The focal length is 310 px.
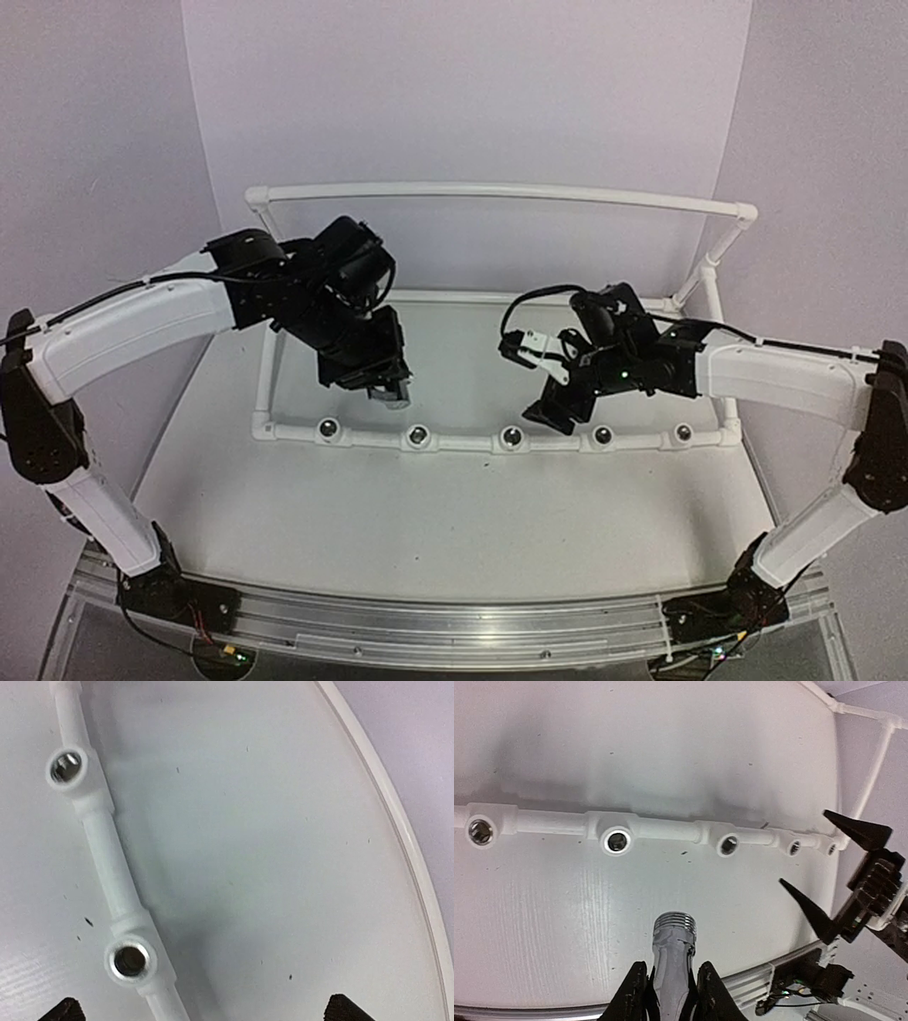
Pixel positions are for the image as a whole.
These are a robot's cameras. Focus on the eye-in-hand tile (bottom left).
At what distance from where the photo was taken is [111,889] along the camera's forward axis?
0.753 feet

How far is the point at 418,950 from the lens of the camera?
390 mm

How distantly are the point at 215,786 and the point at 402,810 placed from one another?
0.31 m

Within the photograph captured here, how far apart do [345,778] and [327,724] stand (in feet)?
0.32

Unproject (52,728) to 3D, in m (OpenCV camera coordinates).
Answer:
(-0.175, -0.128, 0.258)

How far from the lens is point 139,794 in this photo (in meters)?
0.28

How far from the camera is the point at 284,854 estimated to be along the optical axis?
1.073 feet

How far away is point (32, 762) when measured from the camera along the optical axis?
0.24 metres

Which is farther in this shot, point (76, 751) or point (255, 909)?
point (255, 909)

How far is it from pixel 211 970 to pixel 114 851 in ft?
0.44

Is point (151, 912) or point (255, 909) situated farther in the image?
point (255, 909)

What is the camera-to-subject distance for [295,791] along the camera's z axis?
1.192 ft

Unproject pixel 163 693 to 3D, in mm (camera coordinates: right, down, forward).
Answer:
(-73, -189, 326)

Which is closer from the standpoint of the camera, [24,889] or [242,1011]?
[24,889]

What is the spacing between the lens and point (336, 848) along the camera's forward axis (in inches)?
14.39

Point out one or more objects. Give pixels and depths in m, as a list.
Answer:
- socket [129,959]: 0.185 m

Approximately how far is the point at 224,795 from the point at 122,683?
0.18m

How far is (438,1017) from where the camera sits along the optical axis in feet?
1.25
